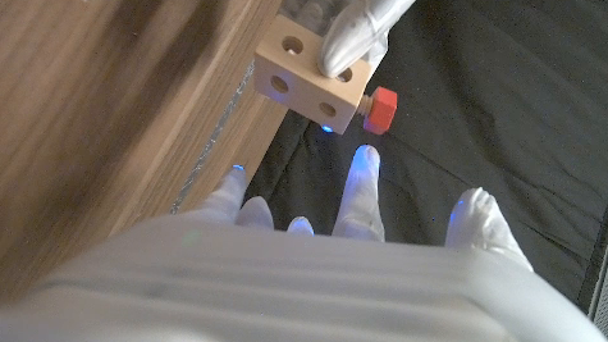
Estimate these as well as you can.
sensor-to-surface at (x=314, y=89) distance	6.3 inches
which nearer the surface at (x=215, y=163) or the surface at (x=328, y=190)	the surface at (x=215, y=163)
distance the surface at (x=595, y=82) to the surface at (x=314, y=89)	37.2 inches
the surface at (x=595, y=82) or the surface at (x=140, y=57) in front	the surface at (x=140, y=57)
